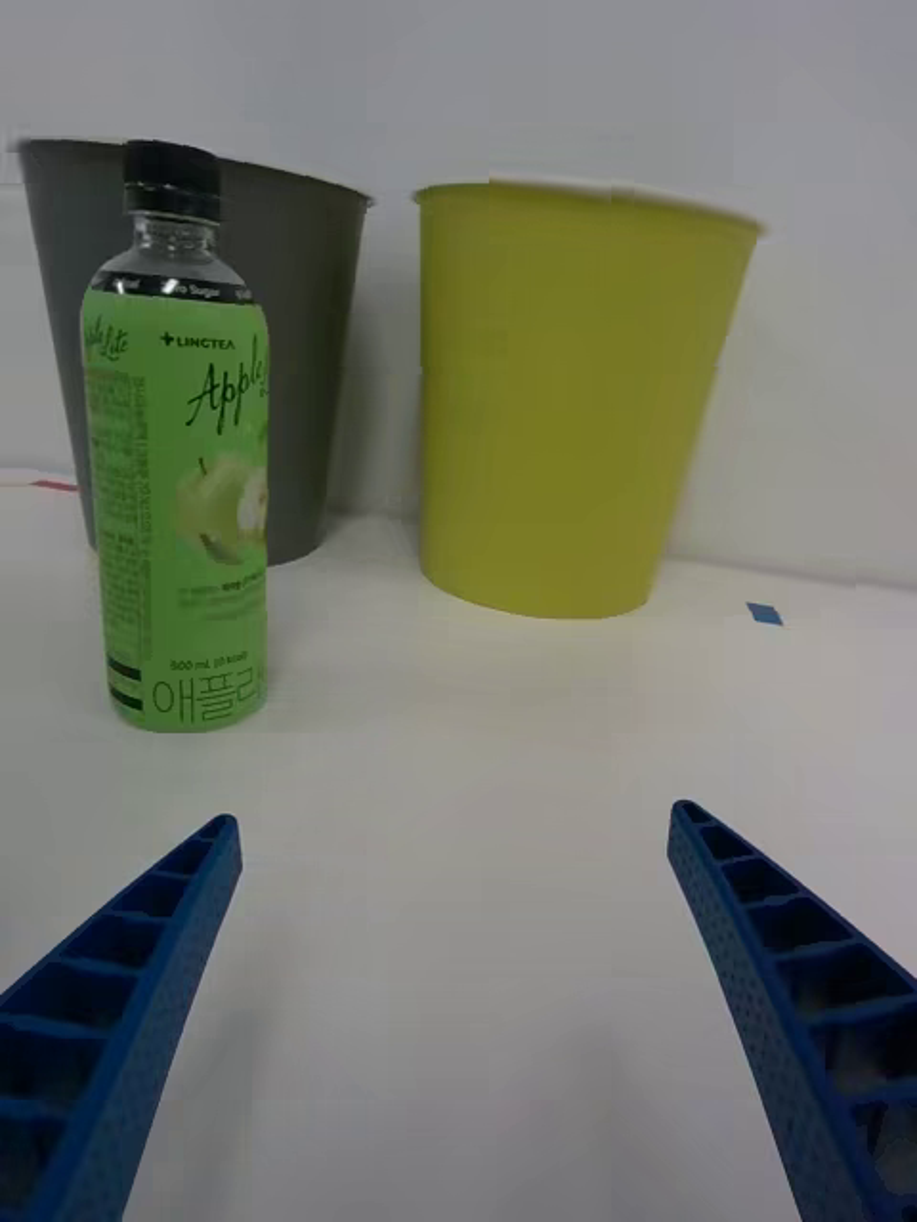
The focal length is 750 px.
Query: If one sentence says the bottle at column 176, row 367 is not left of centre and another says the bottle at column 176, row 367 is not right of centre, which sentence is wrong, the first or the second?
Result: The first
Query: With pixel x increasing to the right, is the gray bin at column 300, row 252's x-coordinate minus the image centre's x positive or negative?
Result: Negative
